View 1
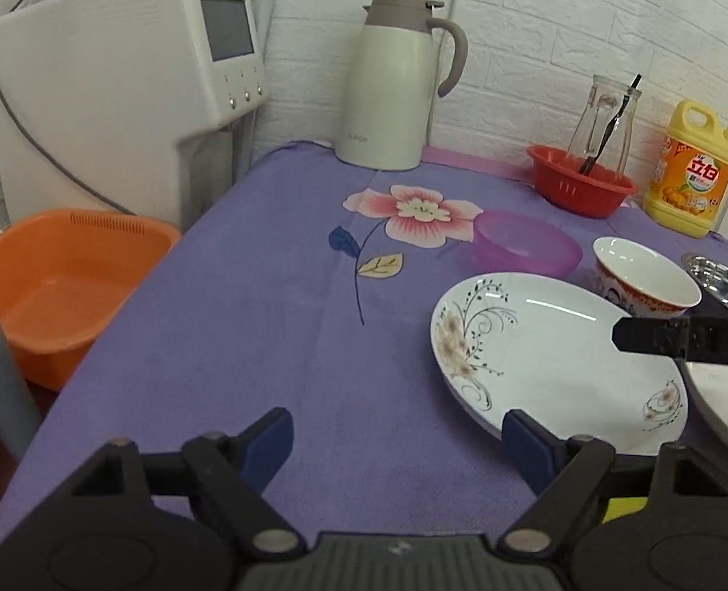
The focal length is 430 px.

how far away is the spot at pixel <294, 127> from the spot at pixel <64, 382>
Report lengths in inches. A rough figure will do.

about 21 inches

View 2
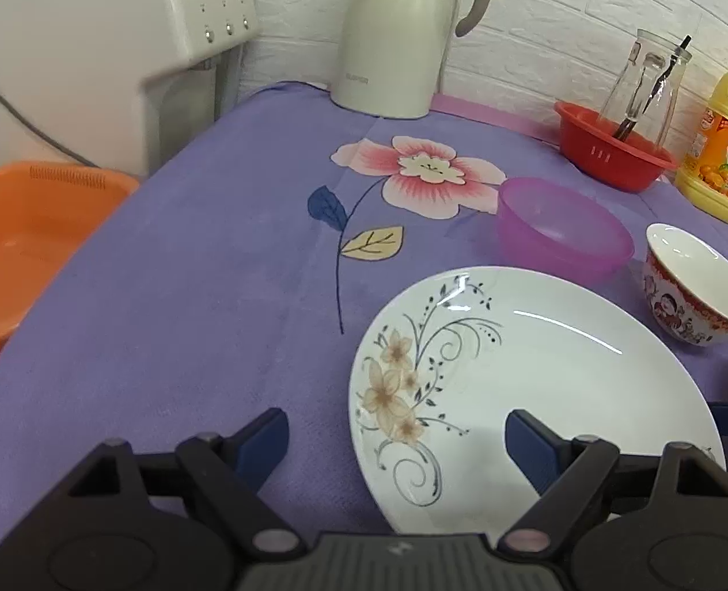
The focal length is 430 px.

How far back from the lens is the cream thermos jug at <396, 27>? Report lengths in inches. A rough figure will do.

about 16 inches

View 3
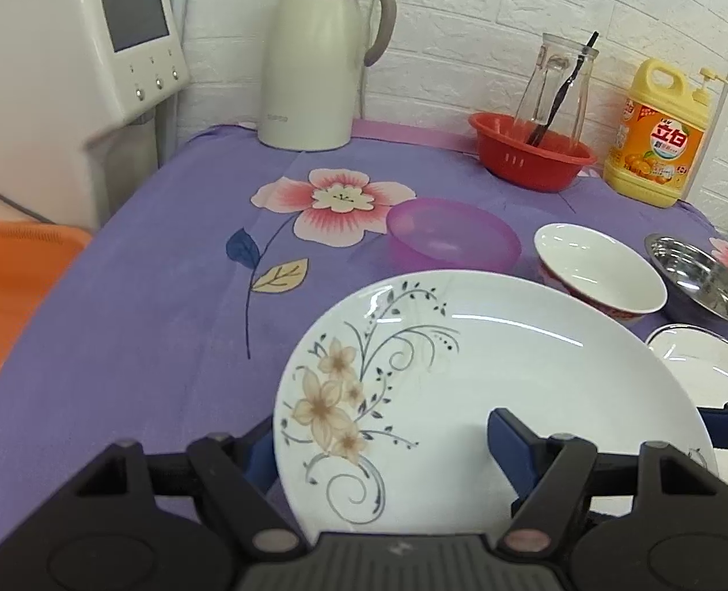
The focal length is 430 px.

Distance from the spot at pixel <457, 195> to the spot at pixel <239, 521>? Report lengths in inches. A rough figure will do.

about 17 inches

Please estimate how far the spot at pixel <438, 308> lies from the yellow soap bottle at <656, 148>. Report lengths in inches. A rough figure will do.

about 23 inches

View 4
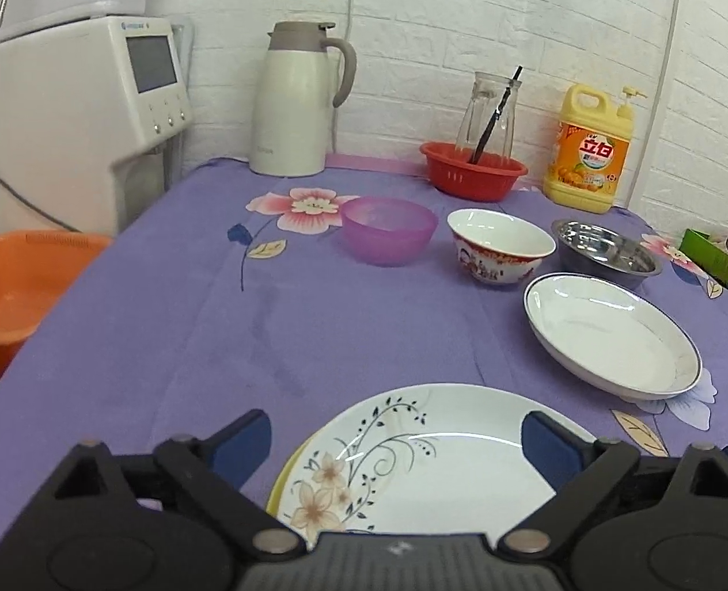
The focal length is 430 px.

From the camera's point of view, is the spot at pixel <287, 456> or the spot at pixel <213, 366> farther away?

the spot at pixel <213, 366>

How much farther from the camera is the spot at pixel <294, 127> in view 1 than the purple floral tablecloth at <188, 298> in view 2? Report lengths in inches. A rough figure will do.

19 inches

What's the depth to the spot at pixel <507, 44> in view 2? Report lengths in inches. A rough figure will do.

about 20 inches

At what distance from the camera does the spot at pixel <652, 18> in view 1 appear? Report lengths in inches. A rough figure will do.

about 20 inches

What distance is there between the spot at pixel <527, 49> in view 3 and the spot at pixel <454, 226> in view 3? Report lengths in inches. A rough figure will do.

about 17 inches

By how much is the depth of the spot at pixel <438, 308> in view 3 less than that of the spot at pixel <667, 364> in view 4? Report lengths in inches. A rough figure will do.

5 inches

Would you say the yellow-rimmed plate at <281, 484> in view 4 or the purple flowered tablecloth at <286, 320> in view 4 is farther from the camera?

the purple flowered tablecloth

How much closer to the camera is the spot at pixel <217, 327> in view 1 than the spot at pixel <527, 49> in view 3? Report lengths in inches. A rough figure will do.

11 inches

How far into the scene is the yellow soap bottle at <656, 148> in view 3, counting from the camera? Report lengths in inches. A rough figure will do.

about 21 inches

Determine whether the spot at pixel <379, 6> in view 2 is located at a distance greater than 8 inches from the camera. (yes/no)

yes

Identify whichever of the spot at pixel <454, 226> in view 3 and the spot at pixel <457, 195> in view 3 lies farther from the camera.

the spot at pixel <457, 195> in view 3

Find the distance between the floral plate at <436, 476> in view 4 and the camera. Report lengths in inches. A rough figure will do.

about 8 inches

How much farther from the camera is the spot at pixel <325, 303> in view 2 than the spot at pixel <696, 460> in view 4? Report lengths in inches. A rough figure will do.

6 inches

